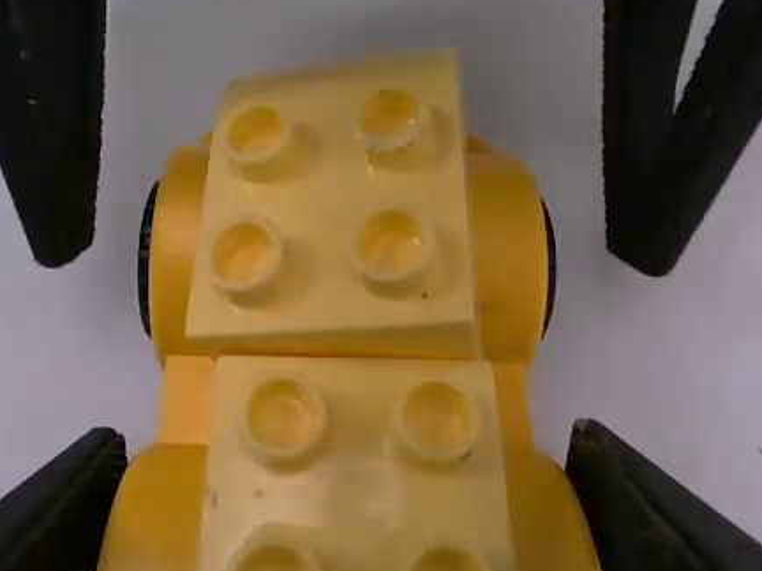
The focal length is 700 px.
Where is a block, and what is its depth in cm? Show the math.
Pixel: (355, 492)
Edges: (205, 490), (505, 490)
Size in pixels = 505 - 205 = 300 px
True size: about 3.1 cm
Distance from the camera = focal length * true size / size in pixels = 700 * 3.1 / 300 = 7.2 cm
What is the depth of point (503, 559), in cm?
6.8
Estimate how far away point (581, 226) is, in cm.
13.5
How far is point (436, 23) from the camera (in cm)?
16.3
